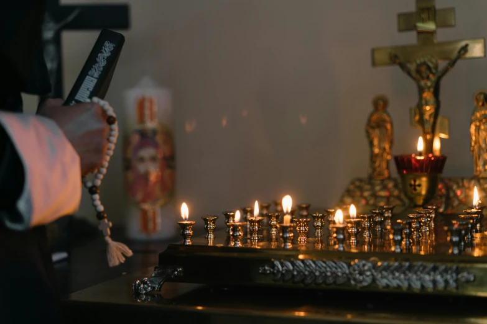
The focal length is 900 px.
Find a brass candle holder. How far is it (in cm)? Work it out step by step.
Location: (330, 226)
Edges: (329, 209), (331, 246)
Size in the image = √((331 - 329)² + (246 - 209)²) = 37 px
Physical size ≈ 4.7 cm
Depth = focal length × physical size / size in the image = 900 × 4.7 / 37 = 114.3 cm
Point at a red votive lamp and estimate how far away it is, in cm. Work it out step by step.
Location: (420, 174)
Edges: (418, 206), (421, 137)
Size in the image = √((421 - 418)² + (206 - 137)²) = 69 px
Physical size ≈ 10.0 cm
Depth = focal length × physical size / size in the image = 900 × 10.0 / 69 = 130.4 cm
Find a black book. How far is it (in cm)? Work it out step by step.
Location: (97, 68)
Edges: (72, 105), (117, 33)
Size in the image = √((117 - 72)² + (105 - 33)²) = 85 px
Physical size ≈ 9.7 cm
Depth = focal length × physical size / size in the image = 900 × 9.7 / 85 = 102.7 cm
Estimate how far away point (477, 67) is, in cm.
157.6
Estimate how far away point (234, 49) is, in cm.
177.7
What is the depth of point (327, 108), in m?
1.696
